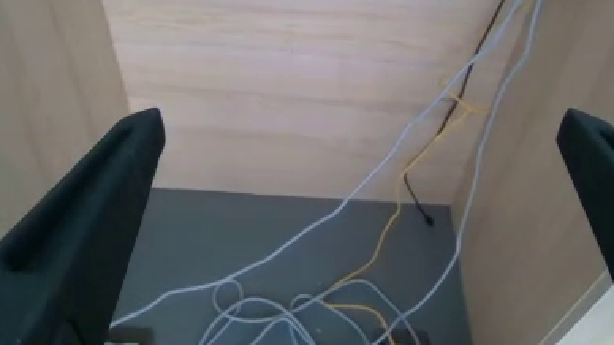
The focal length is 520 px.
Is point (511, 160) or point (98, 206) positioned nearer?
point (98, 206)

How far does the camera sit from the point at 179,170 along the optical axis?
1204mm

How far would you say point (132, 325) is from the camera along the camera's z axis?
3.483 feet

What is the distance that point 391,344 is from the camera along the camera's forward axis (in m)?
1.051

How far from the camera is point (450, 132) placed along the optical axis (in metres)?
1.073

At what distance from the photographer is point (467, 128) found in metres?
1.062

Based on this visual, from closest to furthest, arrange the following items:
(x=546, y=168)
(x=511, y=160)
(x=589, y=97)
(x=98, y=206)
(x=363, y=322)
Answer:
1. (x=98, y=206)
2. (x=589, y=97)
3. (x=546, y=168)
4. (x=511, y=160)
5. (x=363, y=322)

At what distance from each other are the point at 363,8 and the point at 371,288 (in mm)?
573

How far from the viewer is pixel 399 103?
3.366 feet

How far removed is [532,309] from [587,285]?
0.528ft

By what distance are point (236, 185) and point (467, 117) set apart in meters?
0.536

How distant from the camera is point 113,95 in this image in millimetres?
971

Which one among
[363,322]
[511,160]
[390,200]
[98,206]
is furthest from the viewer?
[390,200]

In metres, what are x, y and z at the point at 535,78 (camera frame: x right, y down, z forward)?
(0.358, -0.146, 0.825)

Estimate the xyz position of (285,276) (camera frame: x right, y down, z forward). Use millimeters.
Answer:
(-49, 223, 1128)

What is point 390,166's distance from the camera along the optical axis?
3.804 ft

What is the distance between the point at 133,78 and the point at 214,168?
0.909 ft

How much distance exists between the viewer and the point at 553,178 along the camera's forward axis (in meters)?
0.764

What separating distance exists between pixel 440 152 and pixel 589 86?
0.459 metres

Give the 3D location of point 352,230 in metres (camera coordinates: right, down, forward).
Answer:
(0.096, 0.136, 1.195)

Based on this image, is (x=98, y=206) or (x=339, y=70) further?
(x=339, y=70)

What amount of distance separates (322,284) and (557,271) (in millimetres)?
505

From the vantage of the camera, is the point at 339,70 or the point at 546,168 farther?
the point at 339,70
